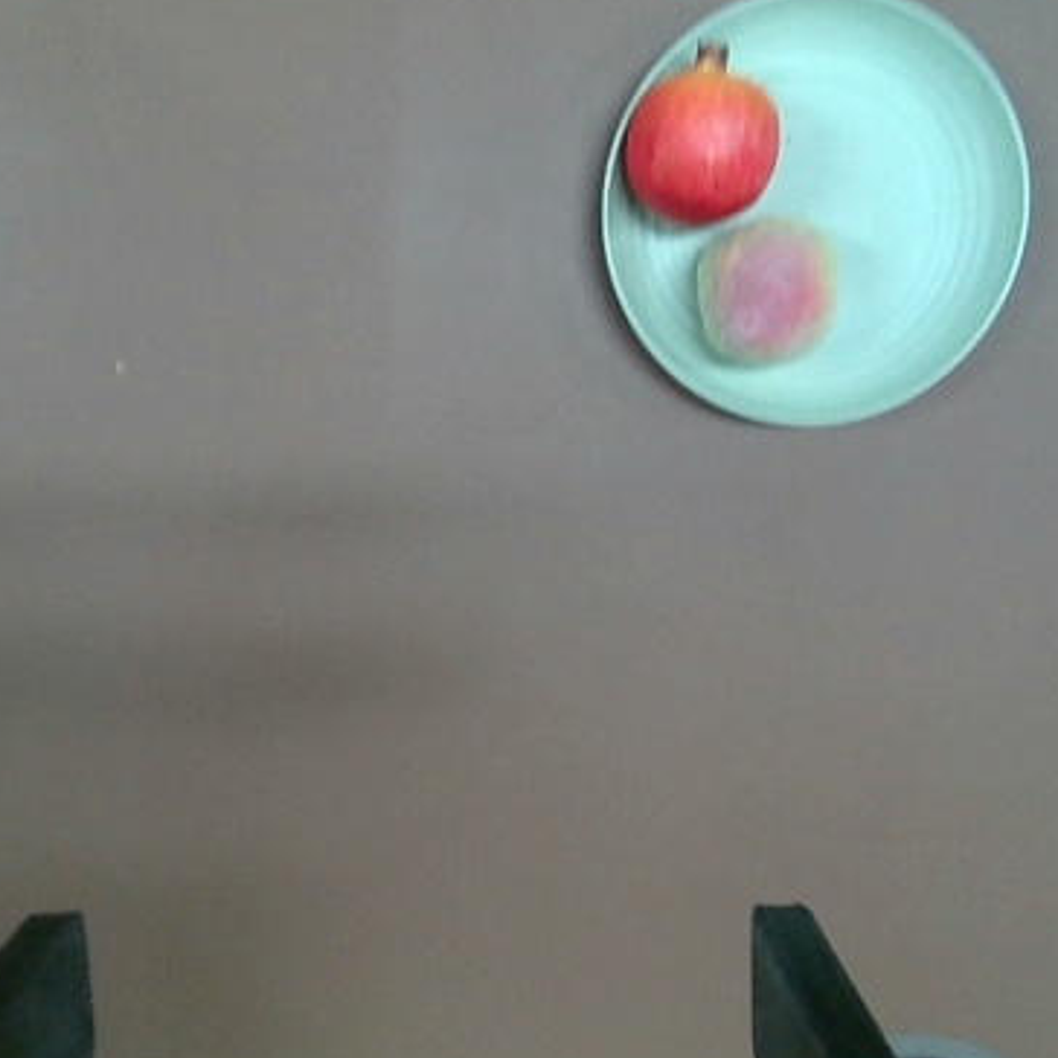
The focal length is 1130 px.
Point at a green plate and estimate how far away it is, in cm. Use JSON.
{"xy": [905, 164], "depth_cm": 60.8}
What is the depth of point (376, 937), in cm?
69.0
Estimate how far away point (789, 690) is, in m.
0.661
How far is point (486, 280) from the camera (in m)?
0.626
